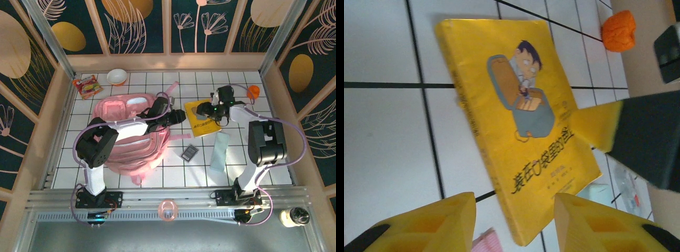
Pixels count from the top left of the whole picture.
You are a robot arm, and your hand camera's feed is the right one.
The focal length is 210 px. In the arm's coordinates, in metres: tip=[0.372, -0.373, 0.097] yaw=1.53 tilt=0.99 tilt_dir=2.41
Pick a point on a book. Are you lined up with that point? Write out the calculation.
Book: at (517, 110)
Spot straight below the gripper: (432, 192)
Offset right in the picture ≈ 0.072 m
Offset up in the picture ≈ 0.076 m
Picture right, in the arm's axes = (cos(yaw), sin(yaw)) = (cos(1.53), sin(1.53)) = (0.041, 0.999)
Picture up, in the arm's axes = (-sin(yaw), cos(yaw)) = (-0.999, 0.041)
Move = offset right × picture right + offset up × picture up = 0.072 × (0.041, 0.999) + 0.076 × (-0.999, 0.041) = (-0.073, 0.075) m
Goal = tip + move = (0.372, -0.373) + (-0.073, 0.075) = (0.299, -0.298) m
Distance to move = √((-0.073)² + 0.075²) = 0.105 m
Lined up (within 0.02 m)? 0.105 ≥ 0.02, so no
